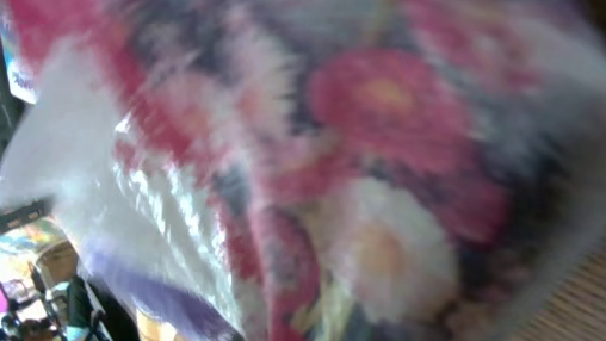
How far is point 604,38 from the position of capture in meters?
0.064

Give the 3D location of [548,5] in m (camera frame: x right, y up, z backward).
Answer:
(0.042, 0.028, -0.063)

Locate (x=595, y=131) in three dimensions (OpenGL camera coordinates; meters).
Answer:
(0.048, 0.006, -0.061)

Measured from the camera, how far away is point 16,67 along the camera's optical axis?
224mm

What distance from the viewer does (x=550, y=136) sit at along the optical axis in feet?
0.204

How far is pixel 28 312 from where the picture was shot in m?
2.066

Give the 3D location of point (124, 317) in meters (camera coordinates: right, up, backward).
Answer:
(-0.241, -0.200, -0.535)

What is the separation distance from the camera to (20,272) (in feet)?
7.546

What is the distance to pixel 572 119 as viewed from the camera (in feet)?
0.202

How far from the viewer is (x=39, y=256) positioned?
232.9 centimetres

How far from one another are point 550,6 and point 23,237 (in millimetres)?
2964

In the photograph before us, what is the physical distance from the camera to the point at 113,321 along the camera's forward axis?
536 millimetres

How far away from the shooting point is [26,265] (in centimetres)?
232.9
